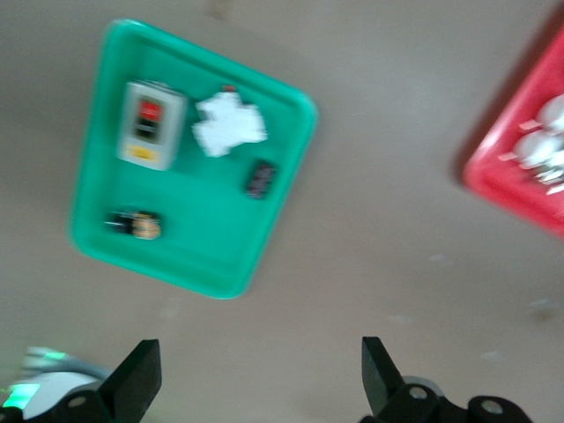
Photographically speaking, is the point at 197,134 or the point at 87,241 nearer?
the point at 197,134

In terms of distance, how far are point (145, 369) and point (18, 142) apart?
48.6cm

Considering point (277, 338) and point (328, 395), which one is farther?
point (328, 395)

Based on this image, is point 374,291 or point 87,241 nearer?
point 87,241

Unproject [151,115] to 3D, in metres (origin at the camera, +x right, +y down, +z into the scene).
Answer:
(-0.158, -0.118, 0.403)

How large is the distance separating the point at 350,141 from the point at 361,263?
197 mm

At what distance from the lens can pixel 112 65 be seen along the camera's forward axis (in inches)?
15.92

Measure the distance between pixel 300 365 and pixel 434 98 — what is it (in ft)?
1.63

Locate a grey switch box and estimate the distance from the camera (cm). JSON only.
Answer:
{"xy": [152, 125], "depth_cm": 40.8}

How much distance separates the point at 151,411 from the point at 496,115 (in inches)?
31.42

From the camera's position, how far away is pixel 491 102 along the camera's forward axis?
44.4 centimetres

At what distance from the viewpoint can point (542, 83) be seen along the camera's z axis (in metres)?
0.43

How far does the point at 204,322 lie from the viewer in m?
0.59

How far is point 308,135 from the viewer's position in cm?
43.9

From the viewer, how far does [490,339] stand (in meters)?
0.60

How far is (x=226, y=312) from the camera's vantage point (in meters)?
0.58

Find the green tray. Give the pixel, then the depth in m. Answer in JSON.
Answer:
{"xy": [195, 248], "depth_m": 0.532}

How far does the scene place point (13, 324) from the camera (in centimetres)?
59.6

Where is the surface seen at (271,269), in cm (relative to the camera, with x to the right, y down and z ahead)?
(-2.1, 8.6, 54.7)
